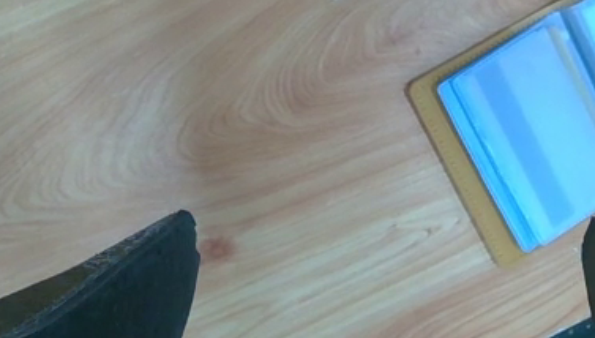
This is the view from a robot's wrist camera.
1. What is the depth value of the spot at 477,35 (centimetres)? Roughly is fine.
31 cm
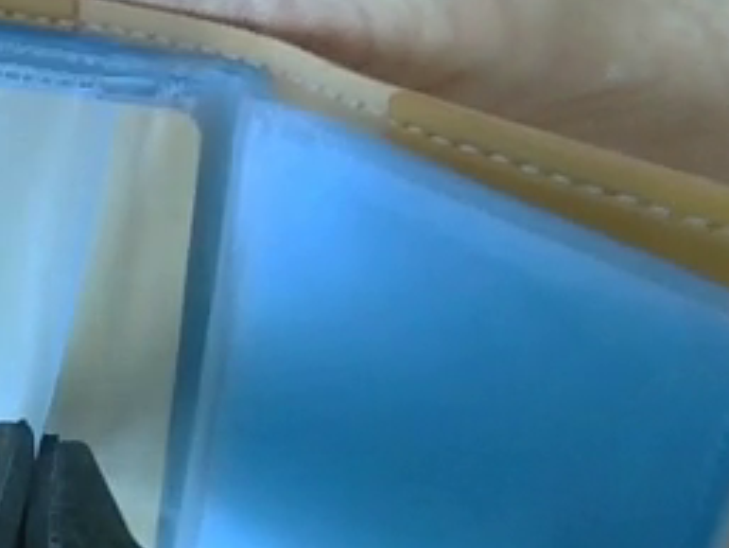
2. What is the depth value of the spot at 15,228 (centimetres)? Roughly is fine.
14 cm
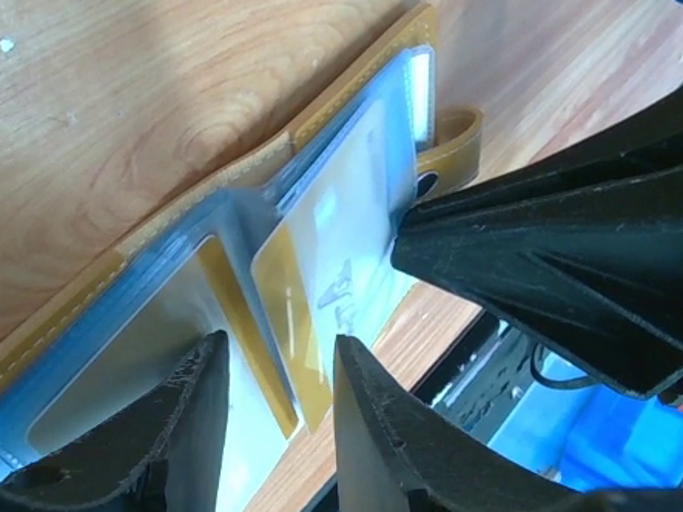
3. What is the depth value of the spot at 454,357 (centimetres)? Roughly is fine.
33 cm
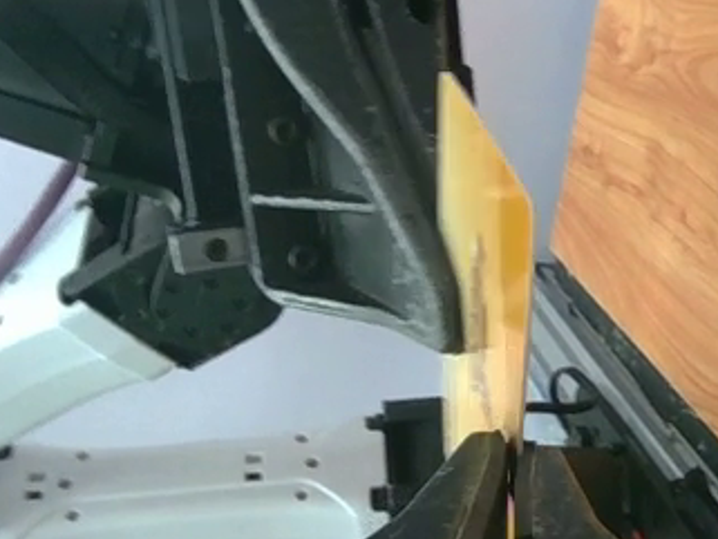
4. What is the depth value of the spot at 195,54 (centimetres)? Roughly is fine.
23 cm
